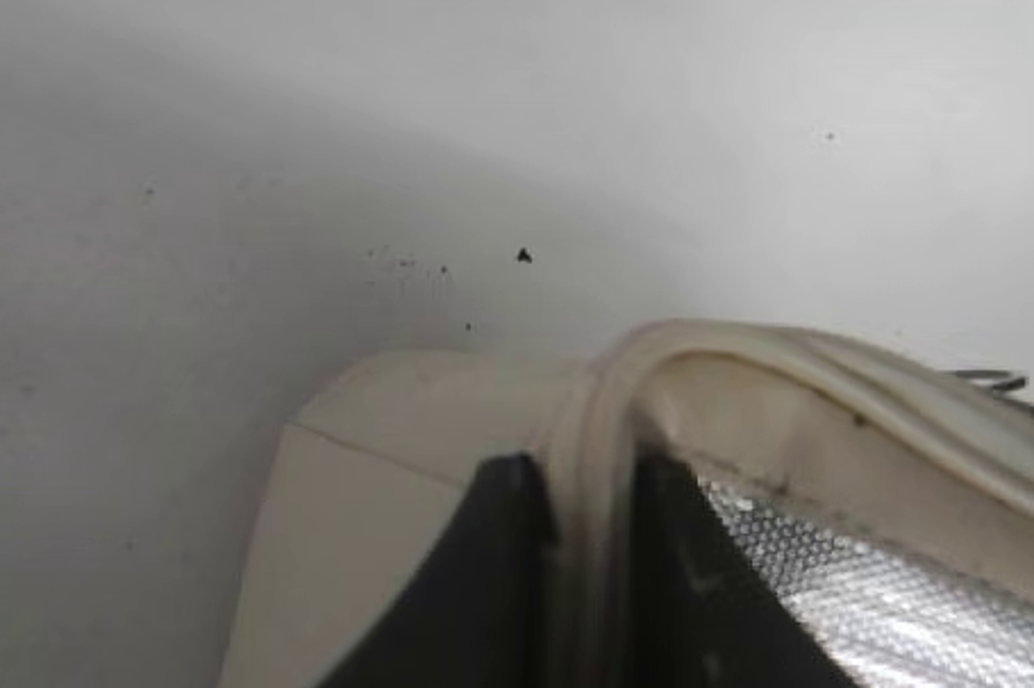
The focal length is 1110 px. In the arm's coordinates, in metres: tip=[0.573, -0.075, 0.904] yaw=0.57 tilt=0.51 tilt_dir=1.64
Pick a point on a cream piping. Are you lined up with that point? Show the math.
Cream piping: at (598, 498)
Going straight down, the gripper lands at: (582, 574)
Offset right in the picture: about -0.002 m
Offset up in the picture: about 0.010 m
Picture right, in the arm's axes = (cos(yaw), sin(yaw)) = (cos(0.57), sin(0.57)) = (0.842, 0.540)
Picture up, in the arm's axes = (-sin(yaw), cos(yaw)) = (-0.540, 0.842)
Move = offset right * picture right + offset up * picture up = -0.002 * (0.842, 0.540) + 0.010 * (-0.540, 0.842) = (-0.007, 0.007) m
Goal = tip + move = (0.573, -0.075) + (-0.007, 0.007) = (0.566, -0.068) m
Distance to move = sqrt((-0.007)^2 + 0.007^2) = 0.010 m
Lined up (within 0.02 m)? 0.010 < 0.02, so yes
